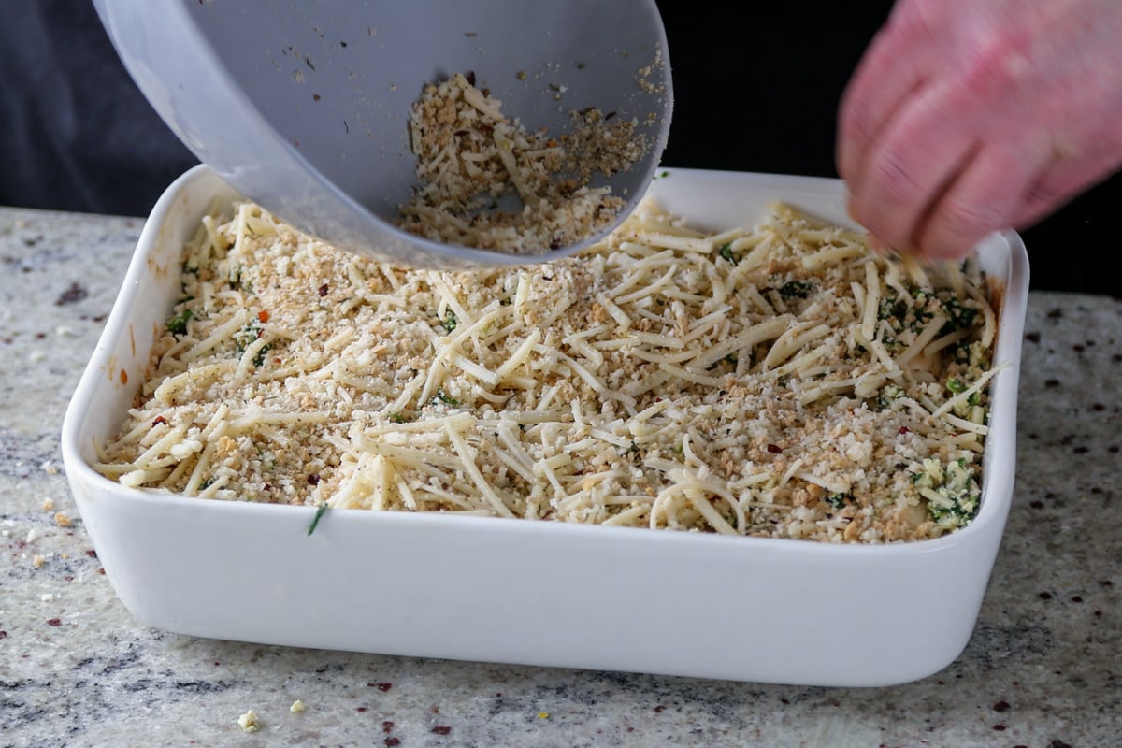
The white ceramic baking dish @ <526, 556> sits 68.8 centimeters from the camera.
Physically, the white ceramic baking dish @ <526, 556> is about 31.0 centimeters in length.
